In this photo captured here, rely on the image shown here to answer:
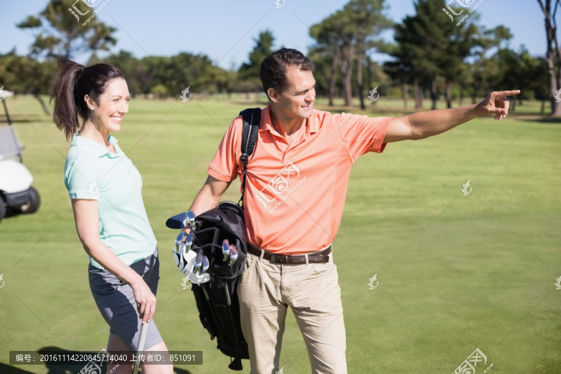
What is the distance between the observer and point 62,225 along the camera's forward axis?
854 centimetres

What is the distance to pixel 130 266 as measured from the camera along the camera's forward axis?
2.49 metres

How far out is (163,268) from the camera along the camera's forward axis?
5.93m

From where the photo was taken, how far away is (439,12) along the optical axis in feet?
127

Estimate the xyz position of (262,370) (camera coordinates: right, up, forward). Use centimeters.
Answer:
(-9, -88, 265)

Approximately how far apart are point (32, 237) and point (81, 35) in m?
29.9

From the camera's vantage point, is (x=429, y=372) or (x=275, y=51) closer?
(x=275, y=51)

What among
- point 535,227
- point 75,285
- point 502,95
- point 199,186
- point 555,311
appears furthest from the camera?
point 199,186

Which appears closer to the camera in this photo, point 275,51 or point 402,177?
point 275,51

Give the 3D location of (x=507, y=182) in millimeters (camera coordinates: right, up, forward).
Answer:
(5050, 104, 12281)

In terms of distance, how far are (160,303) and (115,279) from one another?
2.41 metres

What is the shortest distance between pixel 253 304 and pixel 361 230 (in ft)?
17.5

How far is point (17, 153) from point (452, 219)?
23.1ft

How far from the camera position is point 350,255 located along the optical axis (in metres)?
6.23

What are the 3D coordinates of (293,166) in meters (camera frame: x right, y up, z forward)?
(0.06, 0.09, 2.58)

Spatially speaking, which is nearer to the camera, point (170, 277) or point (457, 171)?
point (170, 277)

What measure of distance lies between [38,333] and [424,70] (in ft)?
131

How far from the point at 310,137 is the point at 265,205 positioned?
0.39 metres

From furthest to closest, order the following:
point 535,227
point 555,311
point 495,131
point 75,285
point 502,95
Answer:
point 495,131, point 535,227, point 75,285, point 555,311, point 502,95

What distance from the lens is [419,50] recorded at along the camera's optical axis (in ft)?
130

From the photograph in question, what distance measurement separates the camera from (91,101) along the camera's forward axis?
250 cm

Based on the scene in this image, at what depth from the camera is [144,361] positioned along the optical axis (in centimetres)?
245

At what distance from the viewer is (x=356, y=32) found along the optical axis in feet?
143
